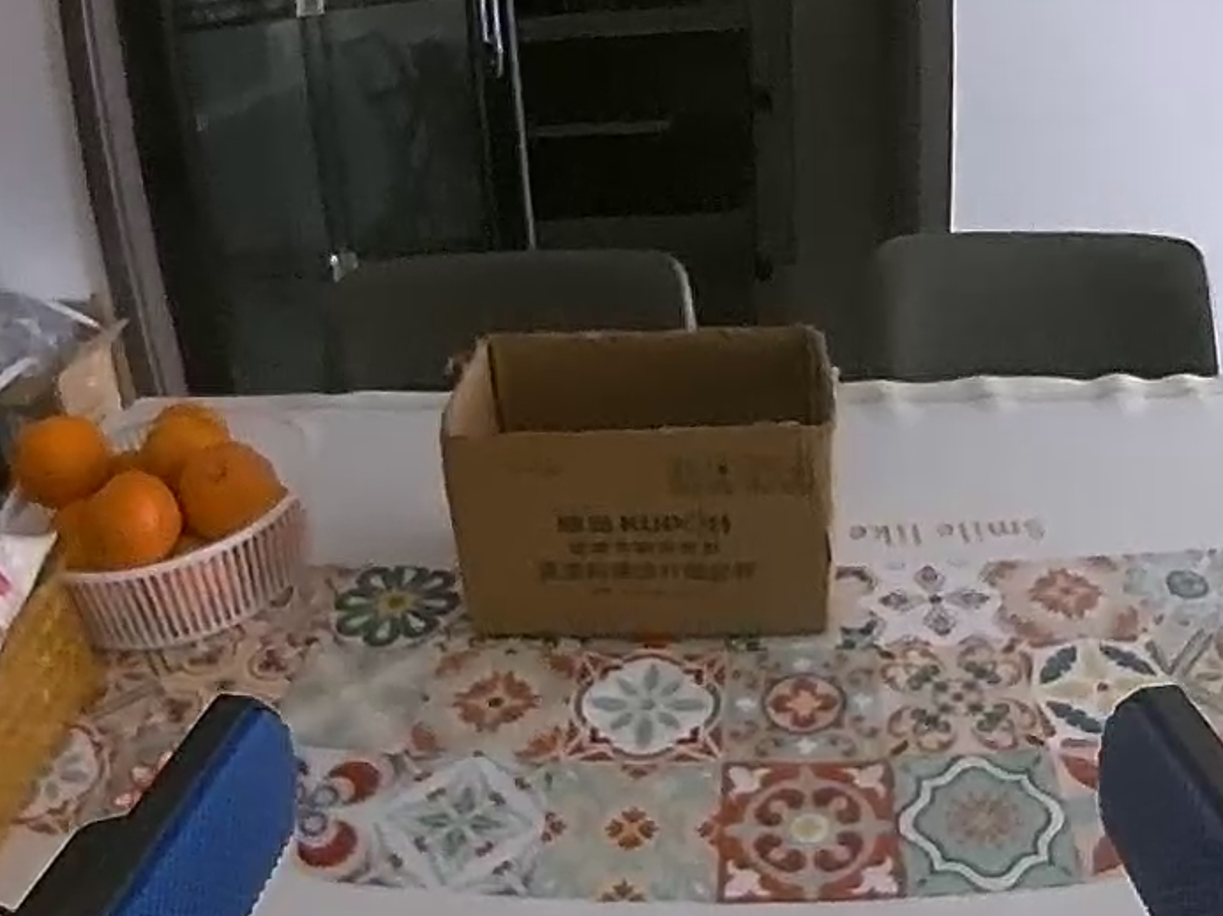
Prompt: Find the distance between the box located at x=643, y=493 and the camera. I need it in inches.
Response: about 25.1 inches

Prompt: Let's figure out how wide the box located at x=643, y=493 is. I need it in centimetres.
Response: about 23.2 centimetres

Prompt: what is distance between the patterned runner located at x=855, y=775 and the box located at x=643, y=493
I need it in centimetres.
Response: about 20.4 centimetres

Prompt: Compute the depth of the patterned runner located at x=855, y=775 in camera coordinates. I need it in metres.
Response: about 0.568 metres

